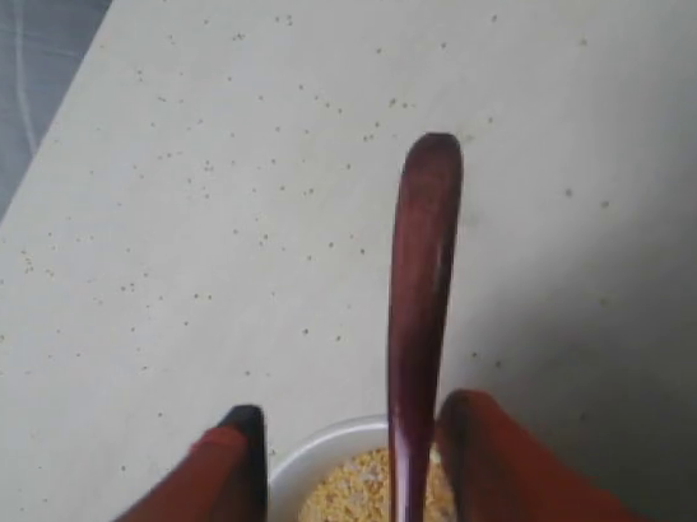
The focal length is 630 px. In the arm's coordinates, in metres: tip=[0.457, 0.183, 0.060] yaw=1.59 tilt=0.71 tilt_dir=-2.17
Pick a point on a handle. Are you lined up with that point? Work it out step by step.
Handle: pixel (421, 294)
Where the gripper would land if it went straight down: (397, 442)
Offset right in the picture ≈ 0.007 m
Offset up in the picture ≈ 0.031 m
Picture right, in the arm's axes = (cos(yaw), sin(yaw)) = (cos(1.59), sin(1.59)) = (-0.019, 1.000)
Picture up, in the arm's axes = (-sin(yaw), cos(yaw)) = (-1.000, -0.019)
Move = offset right · picture right + offset up · picture up = 0.007 · (-0.019, 1.000) + 0.031 · (-1.000, -0.019) = (-0.031, 0.006) m
Goal = tip + move = (0.457, 0.183) + (-0.031, 0.006) = (0.426, 0.189) m
Length of the move = √((-0.031)² + 0.006²) = 0.032 m
Lined up (within 0.02 m)? 0.032 ≥ 0.02, so no
